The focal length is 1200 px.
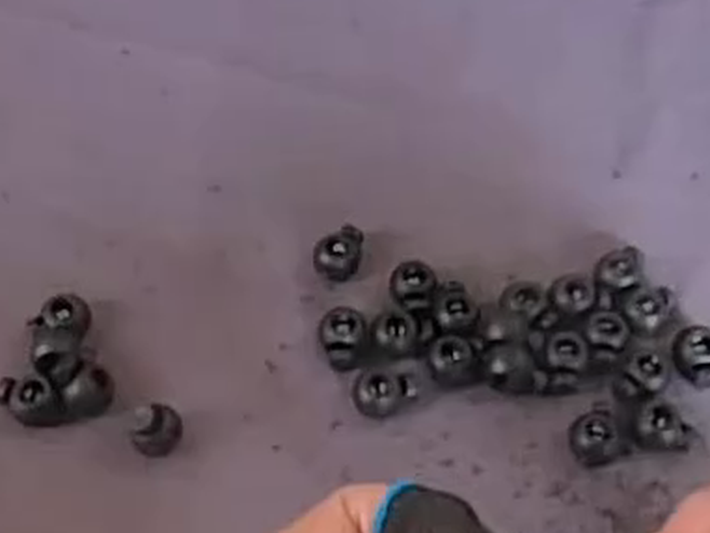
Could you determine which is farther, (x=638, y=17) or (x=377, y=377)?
(x=638, y=17)

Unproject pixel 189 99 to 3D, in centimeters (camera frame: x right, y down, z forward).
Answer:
(-6.2, -6.2, 44.4)

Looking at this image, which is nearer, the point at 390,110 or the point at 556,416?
the point at 556,416

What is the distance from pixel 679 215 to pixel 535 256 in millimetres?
55

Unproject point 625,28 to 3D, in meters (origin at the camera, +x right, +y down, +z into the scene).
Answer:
(0.109, -0.096, 0.485)

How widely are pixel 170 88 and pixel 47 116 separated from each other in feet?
0.152

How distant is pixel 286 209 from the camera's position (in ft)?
1.380

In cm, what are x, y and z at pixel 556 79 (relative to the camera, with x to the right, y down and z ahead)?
(7.8, -7.2, 46.3)

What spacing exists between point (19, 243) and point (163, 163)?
0.059 meters

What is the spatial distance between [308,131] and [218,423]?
0.124 meters

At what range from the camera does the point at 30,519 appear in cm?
34.9

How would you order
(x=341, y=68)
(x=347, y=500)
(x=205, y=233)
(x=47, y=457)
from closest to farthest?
(x=347, y=500) < (x=47, y=457) < (x=205, y=233) < (x=341, y=68)

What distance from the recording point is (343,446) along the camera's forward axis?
1.208ft

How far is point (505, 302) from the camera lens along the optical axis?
39.3 cm

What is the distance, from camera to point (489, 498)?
1.178ft

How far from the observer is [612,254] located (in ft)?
1.324

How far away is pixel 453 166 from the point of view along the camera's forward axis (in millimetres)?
436

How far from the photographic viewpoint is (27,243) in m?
0.401

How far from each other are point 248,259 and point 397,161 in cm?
6.9

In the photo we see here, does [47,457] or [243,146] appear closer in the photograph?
[47,457]

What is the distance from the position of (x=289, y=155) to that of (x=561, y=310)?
0.114m

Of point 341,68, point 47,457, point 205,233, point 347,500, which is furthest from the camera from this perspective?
point 341,68

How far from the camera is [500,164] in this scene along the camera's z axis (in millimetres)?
438
